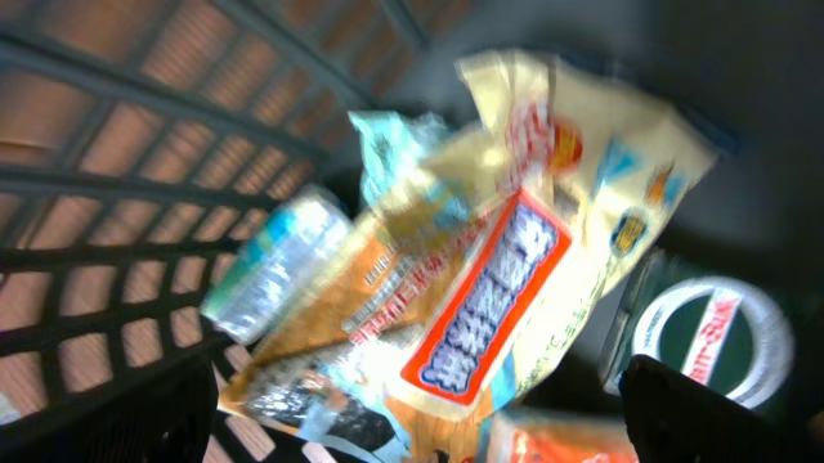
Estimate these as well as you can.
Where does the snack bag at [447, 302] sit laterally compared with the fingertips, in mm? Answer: 14mm right
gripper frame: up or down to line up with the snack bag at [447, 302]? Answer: down
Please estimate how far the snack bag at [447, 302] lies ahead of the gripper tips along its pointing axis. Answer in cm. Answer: 7.0cm
